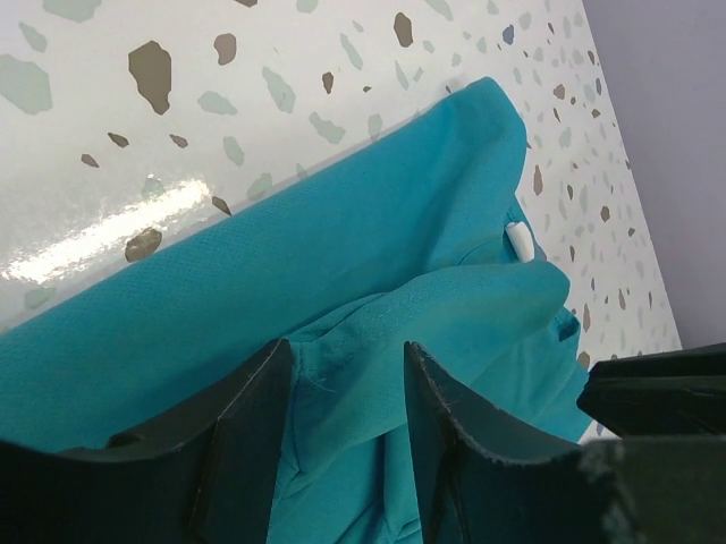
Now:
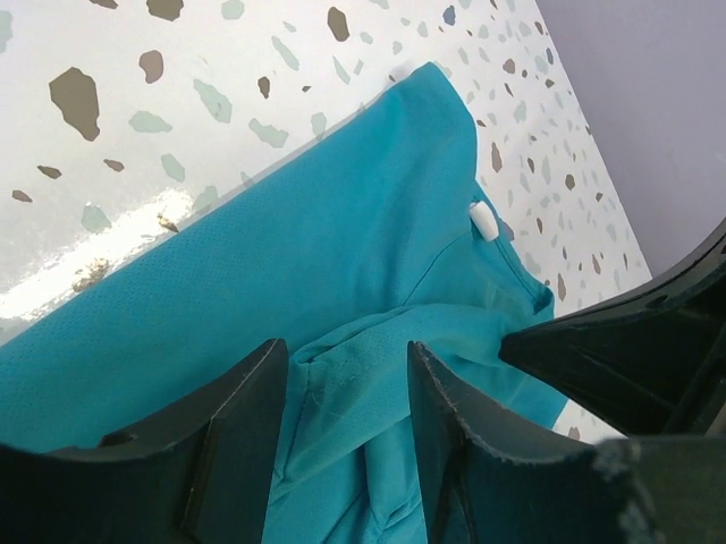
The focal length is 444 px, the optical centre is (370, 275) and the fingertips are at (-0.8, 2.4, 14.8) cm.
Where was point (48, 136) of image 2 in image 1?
[121, 105]
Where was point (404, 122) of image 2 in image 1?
[455, 130]
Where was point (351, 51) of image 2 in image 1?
[412, 58]
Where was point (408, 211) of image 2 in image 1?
[447, 217]
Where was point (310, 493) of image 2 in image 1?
[324, 490]
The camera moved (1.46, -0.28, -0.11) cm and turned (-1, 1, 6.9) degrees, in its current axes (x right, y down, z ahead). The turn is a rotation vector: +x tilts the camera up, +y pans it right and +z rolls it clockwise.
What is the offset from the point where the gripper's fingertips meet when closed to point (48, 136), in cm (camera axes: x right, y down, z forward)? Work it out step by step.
Match in image 1: (121, 105)
Lens distortion: small
With the camera's turn undone = (121, 105) rotated by (1, -1, -6.9) degrees = (90, 126)
Shift in x = 90 − 48 = 42 px
Pixels from centre = 90 − 370 = -280 px
Depth = (focal length × move right − pixels from centre × move ahead) ÷ shift = (444 × 1.46 − (-280) × (-0.11)) ÷ 42 = (648.24 − 30.8) ÷ 42 = 617.44 ÷ 42 = 14.7 cm
Right of the camera ≈ -10.8 cm
Down from the camera ≈ -4.7 cm
Offset = (right, down, depth) − fingertips = (-10.8, -4.7, 14.7) − (-0.8, 2.4, 14.8) = (-10.0, -7.1, -0.1) cm
Would closing now pinch that exact spot? no
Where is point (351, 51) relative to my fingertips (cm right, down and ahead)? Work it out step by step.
Match in image 1: (412, 58)
Lens distortion: small
With the camera's turn undone = (412, 58) rotated by (1, -1, -6.9) degrees = (378, 46)
Shift in x = 378 − 351 = 27 px
Pixels from centre = 378 − 370 = 8 px
Depth = (focal length × move right − pixels from centre × move ahead) ÷ shift = (444 × 1.46 − 8 × (-0.11)) ÷ 27 = (648.24 − (-0.88)) ÷ 27 = 649.12 ÷ 27 = 24.0 cm
Right of the camera = (x − centre x) × depth ÷ focal length = (351 − 370) × 24.0 ÷ 444 = -1.0 cm
Down from the camera = (y − centre y) × depth ÷ focal length = (51 − 275) × 24.0 ÷ 444 = -12.1 cm
Offset = (right, down, depth) − fingertips = (-1.0, -12.1, 24.0) − (-0.8, 2.4, 14.8) = (-0.2, -14.5, 9.2) cm
Would closing now pinch that exact spot? no
